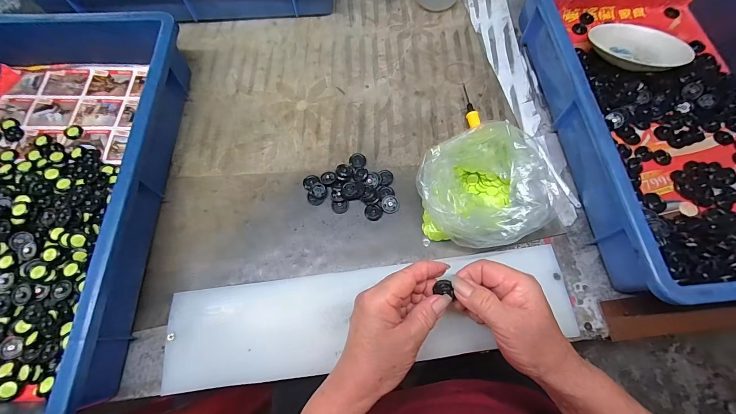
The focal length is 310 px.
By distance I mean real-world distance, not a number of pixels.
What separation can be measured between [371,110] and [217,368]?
1.109 feet

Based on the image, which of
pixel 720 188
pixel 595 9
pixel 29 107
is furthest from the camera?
pixel 595 9

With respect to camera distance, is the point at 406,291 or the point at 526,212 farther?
the point at 526,212

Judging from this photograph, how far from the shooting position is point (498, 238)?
1.039ft

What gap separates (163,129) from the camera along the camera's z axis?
0.36 m

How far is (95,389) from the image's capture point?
10.33 inches

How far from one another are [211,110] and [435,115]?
0.969 ft

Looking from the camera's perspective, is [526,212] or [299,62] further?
[299,62]

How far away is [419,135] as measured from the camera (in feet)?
1.31

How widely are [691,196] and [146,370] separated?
608 mm

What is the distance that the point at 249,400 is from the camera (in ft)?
1.71

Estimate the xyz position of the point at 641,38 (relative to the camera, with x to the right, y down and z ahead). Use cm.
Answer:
(36.3, -22.4, 41.7)

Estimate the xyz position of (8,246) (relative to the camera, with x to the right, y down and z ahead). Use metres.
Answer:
(-0.368, 0.041, 0.320)

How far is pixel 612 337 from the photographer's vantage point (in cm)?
31.1

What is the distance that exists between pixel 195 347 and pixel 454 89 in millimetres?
425

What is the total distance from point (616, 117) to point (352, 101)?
0.33 m

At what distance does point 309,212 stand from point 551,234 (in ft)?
0.90

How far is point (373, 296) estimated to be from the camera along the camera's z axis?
245 millimetres

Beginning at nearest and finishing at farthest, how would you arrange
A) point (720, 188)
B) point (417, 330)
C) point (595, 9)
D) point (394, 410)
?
point (417, 330) < point (394, 410) < point (720, 188) < point (595, 9)

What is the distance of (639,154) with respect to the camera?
1.230ft

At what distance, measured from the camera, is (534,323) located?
235mm

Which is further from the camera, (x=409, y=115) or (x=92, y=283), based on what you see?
(x=409, y=115)

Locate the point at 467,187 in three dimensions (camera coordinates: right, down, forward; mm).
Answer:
(117, -23, 368)
